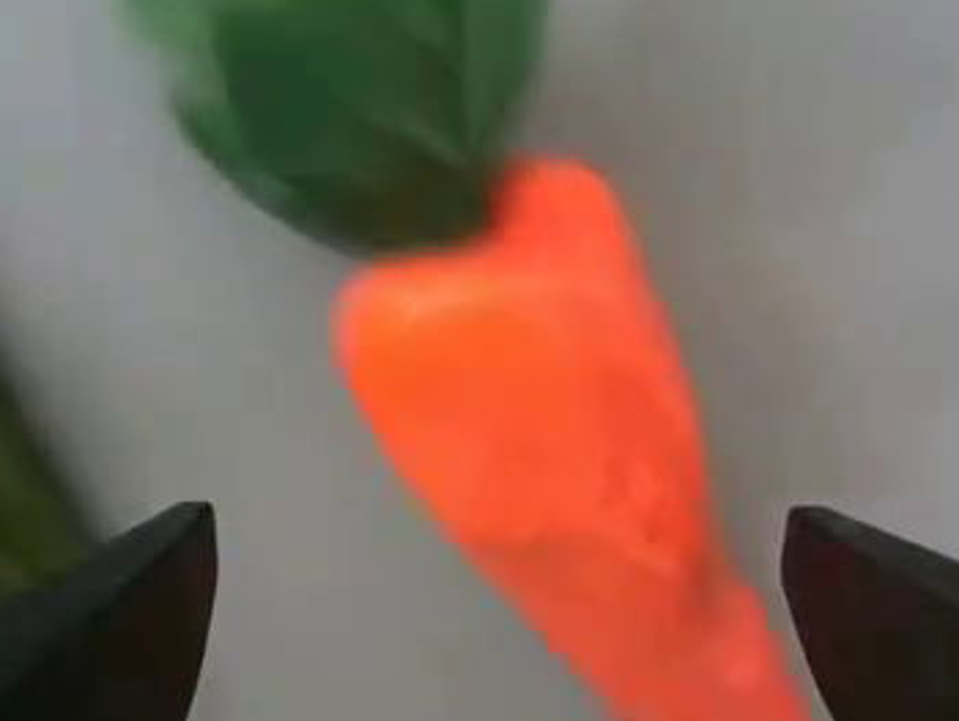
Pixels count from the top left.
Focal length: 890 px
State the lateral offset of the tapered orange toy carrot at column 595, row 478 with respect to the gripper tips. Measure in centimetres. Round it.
right by 1 centimetre
